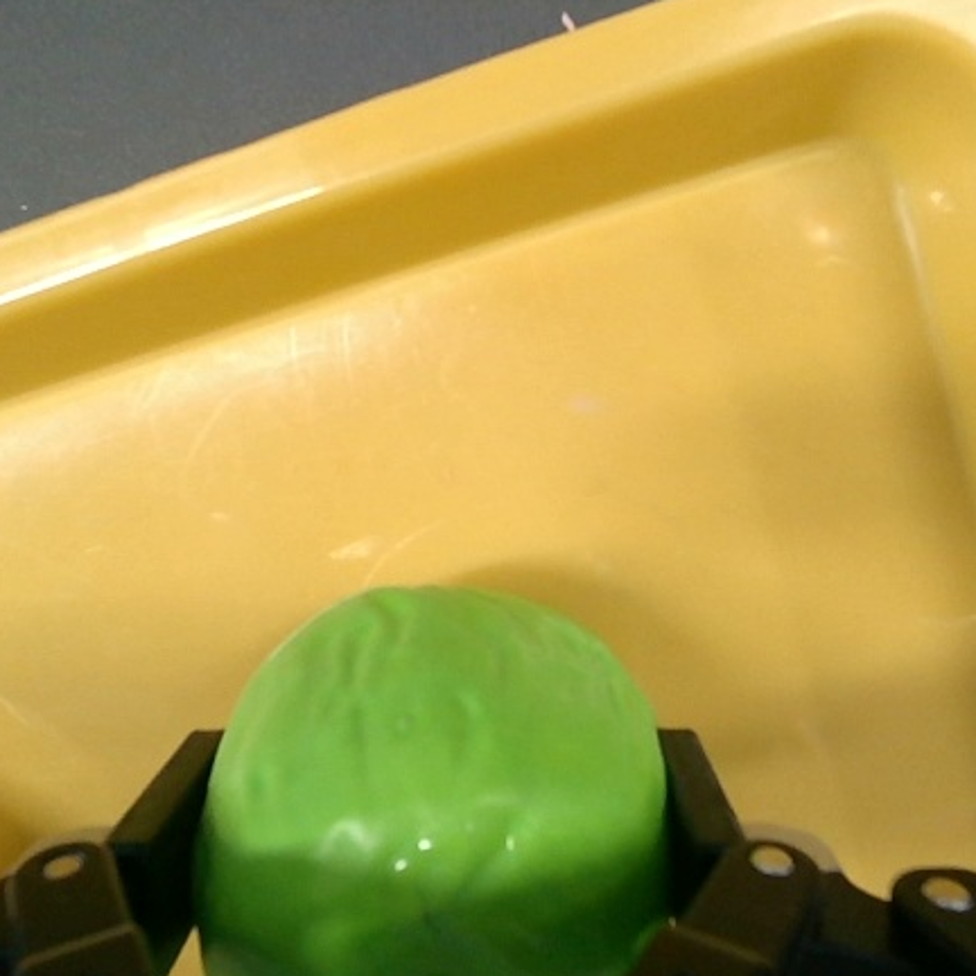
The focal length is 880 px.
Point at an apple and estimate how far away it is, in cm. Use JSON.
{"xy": [432, 789], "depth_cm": 11.2}
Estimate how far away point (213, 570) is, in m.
0.190
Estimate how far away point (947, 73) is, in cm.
14.2
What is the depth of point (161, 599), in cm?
19.2
